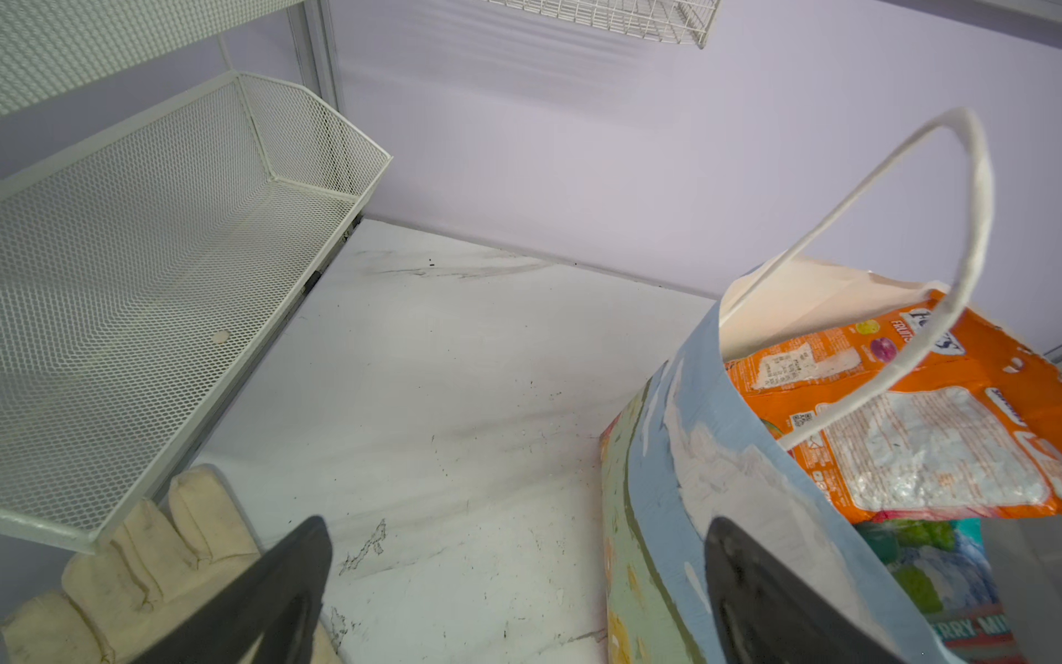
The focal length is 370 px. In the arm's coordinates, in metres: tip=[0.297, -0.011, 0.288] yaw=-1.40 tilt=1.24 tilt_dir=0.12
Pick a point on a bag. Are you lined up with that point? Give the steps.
Bag: at (695, 462)
Going straight down, the gripper lands at: (466, 653)
Offset right in the picture ≈ 0.085 m
Offset up in the picture ≈ 0.045 m
Picture right, in the arm's axes = (cos(yaw), sin(yaw)) = (cos(-1.40), sin(-1.40)) = (0.170, -0.985)
Picture up, in the arm's axes = (-sin(yaw), cos(yaw)) = (0.985, 0.170)
Move = offset right × picture right + offset up × picture up = 0.085 × (0.170, -0.985) + 0.045 × (0.985, 0.170) = (0.059, -0.076) m
New position = tip + move = (0.297, -0.011) + (0.059, -0.076) = (0.356, -0.087) m
Distance to move = √(0.059² + (-0.076)²) = 0.096 m
Lined up (within 0.02 m)? 0.096 ≥ 0.02, so no
